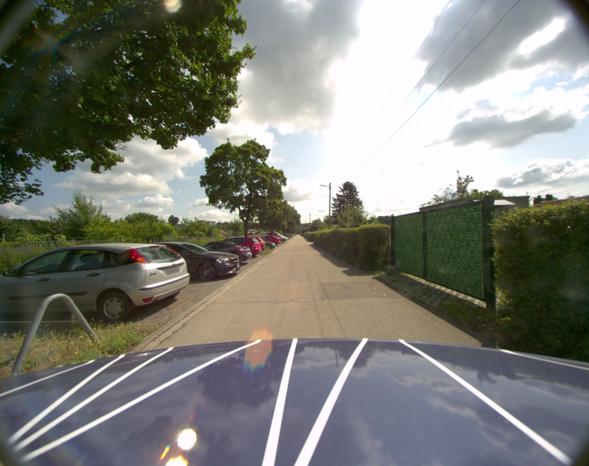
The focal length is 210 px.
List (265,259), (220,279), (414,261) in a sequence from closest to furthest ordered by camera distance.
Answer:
1. (414,261)
2. (220,279)
3. (265,259)

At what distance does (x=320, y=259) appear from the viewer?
12.9 m

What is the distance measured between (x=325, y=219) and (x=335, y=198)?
733 centimetres

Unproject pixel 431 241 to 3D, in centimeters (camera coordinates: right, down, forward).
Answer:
(369, 17, 560)

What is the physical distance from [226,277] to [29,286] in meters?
4.37

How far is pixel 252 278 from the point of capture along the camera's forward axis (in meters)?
8.04

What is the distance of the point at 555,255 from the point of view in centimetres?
215

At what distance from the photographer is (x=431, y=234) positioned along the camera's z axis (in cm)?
555

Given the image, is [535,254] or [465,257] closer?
[535,254]

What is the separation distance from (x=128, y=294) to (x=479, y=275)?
22.2 ft

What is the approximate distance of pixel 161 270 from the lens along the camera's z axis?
441cm

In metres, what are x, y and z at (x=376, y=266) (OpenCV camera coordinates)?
(3.27, 1.27, 8.33)

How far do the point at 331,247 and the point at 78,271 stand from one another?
45.7 ft

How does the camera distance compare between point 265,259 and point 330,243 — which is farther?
point 330,243

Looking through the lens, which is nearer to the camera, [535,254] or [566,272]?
[566,272]

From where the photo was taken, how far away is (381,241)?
840cm

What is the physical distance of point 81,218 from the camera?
28119 millimetres

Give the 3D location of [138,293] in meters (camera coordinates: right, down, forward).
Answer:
(-2.88, 1.06, 3.78)

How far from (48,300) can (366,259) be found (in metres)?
8.75

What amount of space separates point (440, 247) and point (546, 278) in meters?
3.30

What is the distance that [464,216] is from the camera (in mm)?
4469

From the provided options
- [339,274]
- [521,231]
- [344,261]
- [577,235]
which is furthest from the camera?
[344,261]

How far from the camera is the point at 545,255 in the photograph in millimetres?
2354
